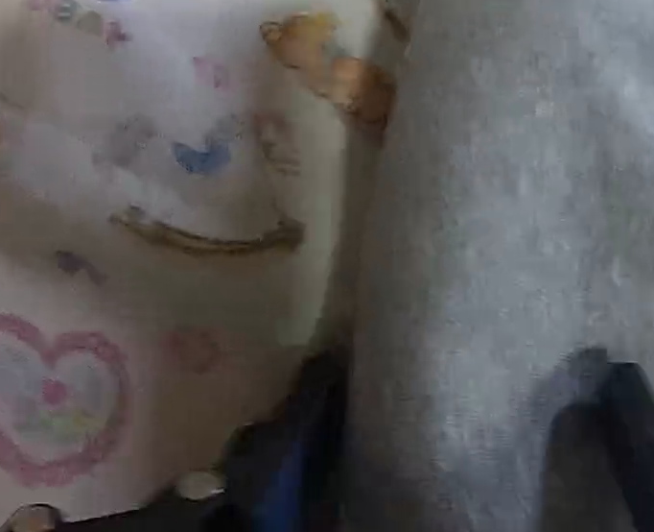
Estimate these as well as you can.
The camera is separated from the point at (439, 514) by 8.9 centimeters.
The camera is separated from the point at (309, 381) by 10.8 centimeters.
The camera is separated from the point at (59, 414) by 9.2 centimeters.
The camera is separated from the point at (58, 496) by 8.8 centimeters.
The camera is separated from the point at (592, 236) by 11.0 centimeters.
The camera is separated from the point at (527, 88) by 10.9 centimeters.
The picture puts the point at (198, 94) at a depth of 12.3 centimeters.
